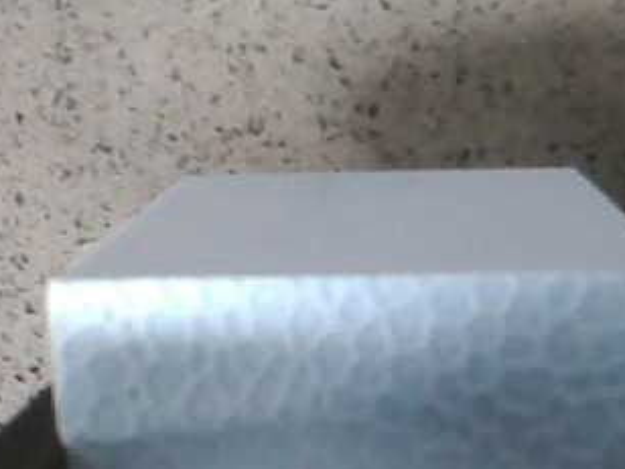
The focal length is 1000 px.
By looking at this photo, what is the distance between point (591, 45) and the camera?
182 mm

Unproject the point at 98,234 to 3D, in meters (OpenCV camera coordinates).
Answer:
(-0.044, 0.000, 0.208)

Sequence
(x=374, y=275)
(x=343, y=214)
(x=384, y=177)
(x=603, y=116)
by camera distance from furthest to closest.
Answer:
1. (x=603, y=116)
2. (x=384, y=177)
3. (x=343, y=214)
4. (x=374, y=275)

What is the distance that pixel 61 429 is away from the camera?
9.6 cm

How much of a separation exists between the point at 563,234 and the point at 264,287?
3.3 centimetres

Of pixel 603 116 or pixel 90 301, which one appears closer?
pixel 90 301

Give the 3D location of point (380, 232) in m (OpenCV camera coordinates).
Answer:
(0.007, 0.000, 0.109)

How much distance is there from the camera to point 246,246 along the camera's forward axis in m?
0.105

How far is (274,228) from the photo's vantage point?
11.3 centimetres

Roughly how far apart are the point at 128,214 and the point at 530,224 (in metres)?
0.114

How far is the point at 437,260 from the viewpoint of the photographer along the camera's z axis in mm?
97

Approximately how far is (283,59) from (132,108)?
0.109 feet

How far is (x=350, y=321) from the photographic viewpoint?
9.4 centimetres

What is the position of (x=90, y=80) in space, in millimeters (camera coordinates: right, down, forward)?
(-45, -32, 206)

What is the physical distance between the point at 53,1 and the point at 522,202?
12.3 centimetres

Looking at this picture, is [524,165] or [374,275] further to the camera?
[524,165]

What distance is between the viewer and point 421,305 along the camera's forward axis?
9.3 cm

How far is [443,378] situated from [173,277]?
27 mm

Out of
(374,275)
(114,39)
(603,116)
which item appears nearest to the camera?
(374,275)

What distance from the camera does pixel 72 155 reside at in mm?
208

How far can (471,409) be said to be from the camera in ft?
0.311

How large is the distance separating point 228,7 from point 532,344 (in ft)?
0.405

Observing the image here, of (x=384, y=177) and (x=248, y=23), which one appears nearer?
(x=384, y=177)
